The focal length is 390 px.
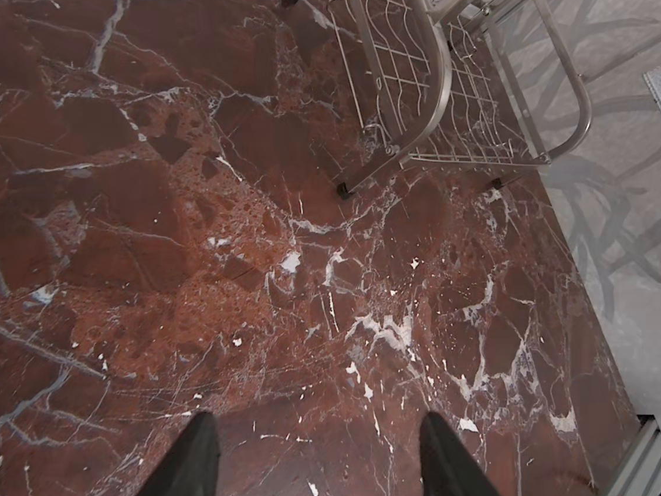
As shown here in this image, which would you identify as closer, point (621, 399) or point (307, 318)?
point (307, 318)

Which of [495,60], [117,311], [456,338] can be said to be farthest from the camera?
[495,60]

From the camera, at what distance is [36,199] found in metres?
0.240

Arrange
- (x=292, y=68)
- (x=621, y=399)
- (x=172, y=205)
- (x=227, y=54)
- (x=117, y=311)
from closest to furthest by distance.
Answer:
(x=117, y=311) → (x=172, y=205) → (x=227, y=54) → (x=292, y=68) → (x=621, y=399)

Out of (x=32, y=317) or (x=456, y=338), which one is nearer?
(x=32, y=317)

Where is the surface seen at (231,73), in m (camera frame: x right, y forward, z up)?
(-0.093, 0.355, 0.153)

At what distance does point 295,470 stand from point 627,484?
526 mm

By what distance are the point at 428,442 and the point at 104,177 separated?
26.3 centimetres

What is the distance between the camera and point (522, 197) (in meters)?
0.641

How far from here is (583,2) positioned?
66.9 centimetres

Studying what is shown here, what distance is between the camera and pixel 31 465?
0.212 metres

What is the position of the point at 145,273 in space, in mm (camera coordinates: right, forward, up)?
(-126, 268, -15)

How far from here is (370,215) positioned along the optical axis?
416 mm

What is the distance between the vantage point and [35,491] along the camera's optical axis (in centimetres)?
21.1

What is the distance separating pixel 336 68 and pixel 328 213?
180 millimetres

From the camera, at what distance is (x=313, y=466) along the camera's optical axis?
1.005 ft

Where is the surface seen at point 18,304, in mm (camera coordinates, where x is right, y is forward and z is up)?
(-177, 223, -29)

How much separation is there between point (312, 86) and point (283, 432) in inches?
12.25

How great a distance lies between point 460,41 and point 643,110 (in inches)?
12.23

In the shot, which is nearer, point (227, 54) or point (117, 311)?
point (117, 311)

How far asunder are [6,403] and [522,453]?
18.62 inches

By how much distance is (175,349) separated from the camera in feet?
0.879

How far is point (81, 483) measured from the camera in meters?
0.222
